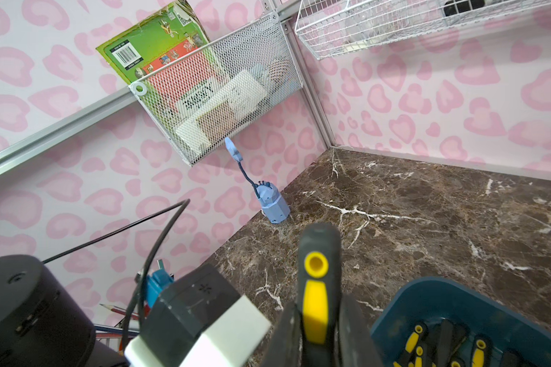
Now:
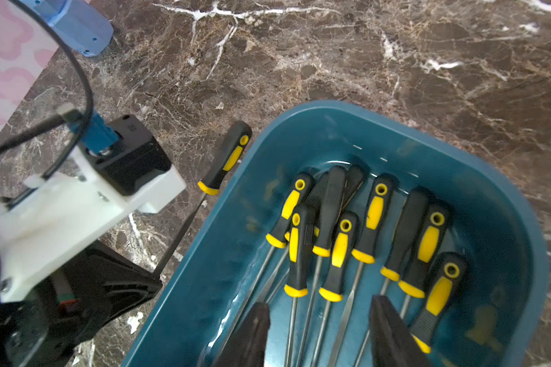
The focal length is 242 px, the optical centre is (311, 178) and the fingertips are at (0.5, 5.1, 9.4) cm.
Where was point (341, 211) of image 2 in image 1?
[451, 354]
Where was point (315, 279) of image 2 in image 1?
out of view
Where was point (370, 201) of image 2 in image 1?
[473, 351]
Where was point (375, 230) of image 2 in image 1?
out of view
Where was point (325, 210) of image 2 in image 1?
[440, 349]
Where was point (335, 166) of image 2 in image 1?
[446, 320]
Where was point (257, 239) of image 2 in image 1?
[386, 363]
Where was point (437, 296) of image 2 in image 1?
out of view
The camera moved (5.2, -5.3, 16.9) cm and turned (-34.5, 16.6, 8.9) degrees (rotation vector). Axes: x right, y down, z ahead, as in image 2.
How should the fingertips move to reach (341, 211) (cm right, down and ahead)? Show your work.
Match in image 1: (451, 354)
Lens distortion: small, but non-square pixels can throw off triangulation
Depth ≈ 18.6 cm
Right of the camera ≈ 2.3 cm
Down from the camera ≈ 2.3 cm
From the fingertips = (right, down, depth) − fingertips = (2.3, 2.3, 18.6) − (0.5, 5.1, 9.4) = (1.8, -2.8, 9.2) cm
If I closed now, would that point be between the fingertips? no
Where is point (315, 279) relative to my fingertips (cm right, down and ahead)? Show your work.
Match in image 1: out of view, so can't triangulate
Depth ≈ 18.3 cm
Right of the camera ≈ 0.3 cm
Down from the camera ≈ 7.1 cm
From the fingertips = (right, down, depth) − fingertips = (0.3, 7.1, 18.3) − (0.5, 5.1, 9.4) = (-0.2, 2.0, 8.9) cm
If I closed now, would that point be between the fingertips? no
